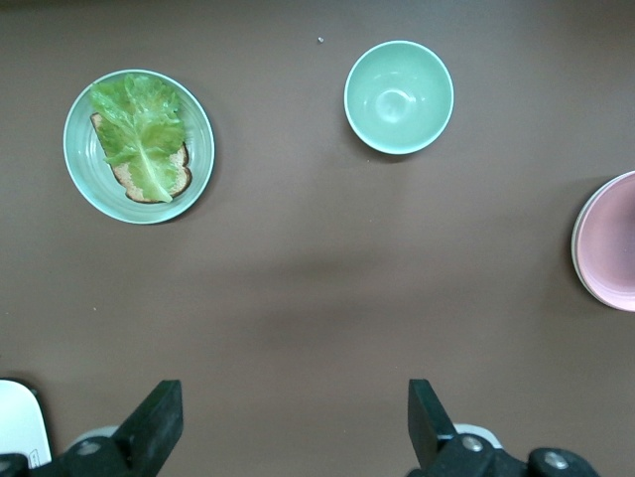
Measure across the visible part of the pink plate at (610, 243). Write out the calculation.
True span ≈ 16.4 cm
Edge pixels: (602, 185), (602, 302)
Span in the image = 302 - 185 = 117 px
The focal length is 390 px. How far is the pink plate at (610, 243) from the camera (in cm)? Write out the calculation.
Depth = focal length * true span / span in the image = 390 * 16.4 / 117 = 54.7 cm
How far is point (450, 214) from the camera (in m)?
0.538
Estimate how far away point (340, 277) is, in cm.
54.9
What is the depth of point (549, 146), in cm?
52.7
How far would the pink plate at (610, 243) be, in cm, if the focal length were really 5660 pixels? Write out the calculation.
Depth = focal length * true span / span in the image = 5660 * 16.4 / 117 = 793.4 cm
